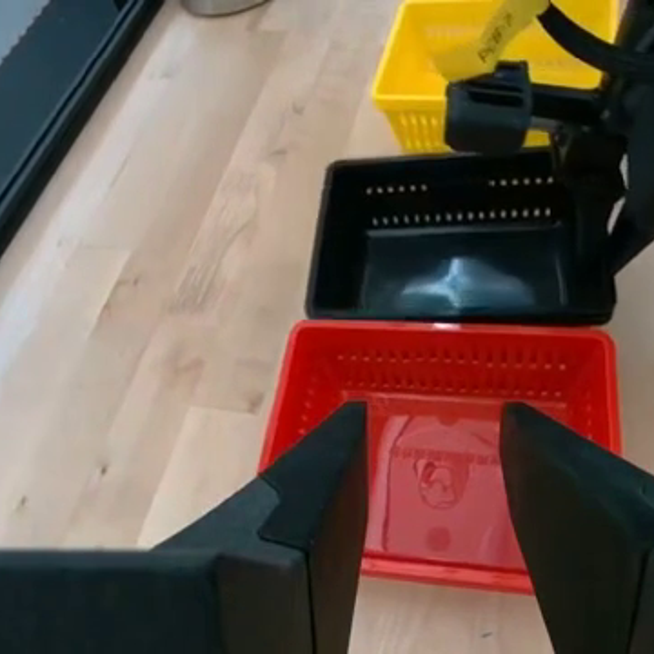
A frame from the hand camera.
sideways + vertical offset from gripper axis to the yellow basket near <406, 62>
right by 0.7 cm and up by 9.4 cm
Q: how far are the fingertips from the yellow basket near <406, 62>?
approx. 37.7 cm
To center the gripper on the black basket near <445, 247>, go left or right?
right
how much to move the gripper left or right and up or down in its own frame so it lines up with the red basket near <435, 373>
right by 1.8 cm and down by 7.0 cm
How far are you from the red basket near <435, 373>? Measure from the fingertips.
approx. 20.1 cm
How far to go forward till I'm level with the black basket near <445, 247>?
approx. 28.6 cm
